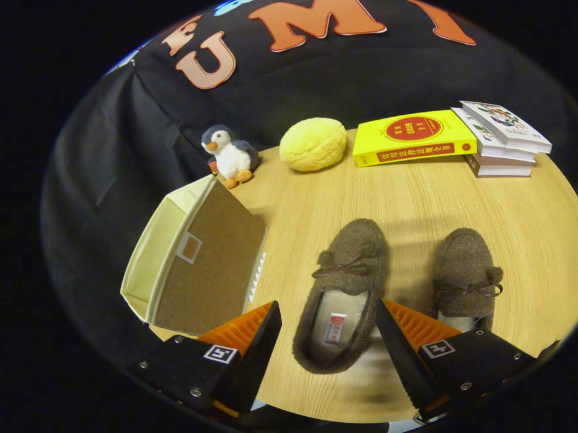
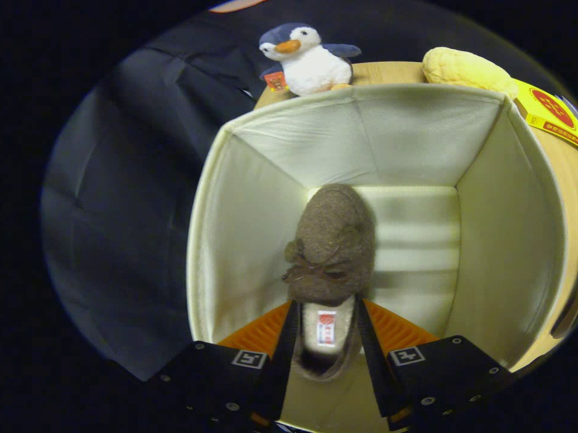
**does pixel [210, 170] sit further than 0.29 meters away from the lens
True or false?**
False.

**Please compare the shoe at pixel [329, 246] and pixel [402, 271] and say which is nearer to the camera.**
The shoe at pixel [329, 246].

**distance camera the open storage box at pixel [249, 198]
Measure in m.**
0.151 meters.

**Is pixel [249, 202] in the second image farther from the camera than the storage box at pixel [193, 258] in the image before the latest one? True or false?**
False.

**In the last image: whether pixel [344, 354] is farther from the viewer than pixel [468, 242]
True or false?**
False.

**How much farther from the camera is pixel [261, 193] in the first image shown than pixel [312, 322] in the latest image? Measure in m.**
0.393 meters.

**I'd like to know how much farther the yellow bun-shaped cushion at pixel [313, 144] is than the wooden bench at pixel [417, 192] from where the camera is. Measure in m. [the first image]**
0.099 meters.

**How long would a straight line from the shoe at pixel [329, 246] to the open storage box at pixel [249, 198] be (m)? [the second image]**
0.076 meters.

